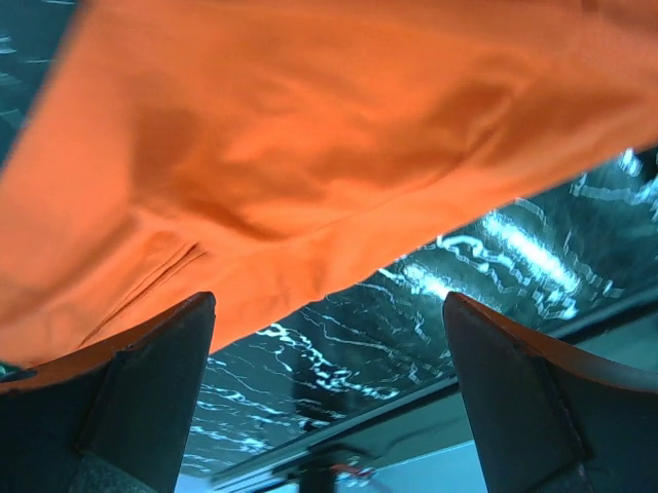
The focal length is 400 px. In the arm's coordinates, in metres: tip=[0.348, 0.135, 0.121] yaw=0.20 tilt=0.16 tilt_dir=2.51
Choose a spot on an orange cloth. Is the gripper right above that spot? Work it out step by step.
Orange cloth: pixel (252, 151)
Going straight down, the gripper lands at: (346, 176)
Gap right in the image ≈ -0.051 m
Gap up in the image ≈ 0.010 m
Image right, in the arm's axes = (cos(yaw), sin(yaw)) = (cos(0.20), sin(0.20)) = (0.980, 0.199)
Image up, in the arm's axes = (-sin(yaw), cos(yaw)) = (-0.199, 0.980)
Move = gap right · image right + gap up · image up = -0.051 · (0.980, 0.199) + 0.010 · (-0.199, 0.980) = (-0.052, 0.000) m
Goal = tip + move = (0.348, 0.135) + (-0.052, 0.000) = (0.296, 0.135) m
Distance to move = √((-0.052)² + 0.000²) = 0.052 m
Lined up (within 0.02 m)? 0.052 ≥ 0.02, so no
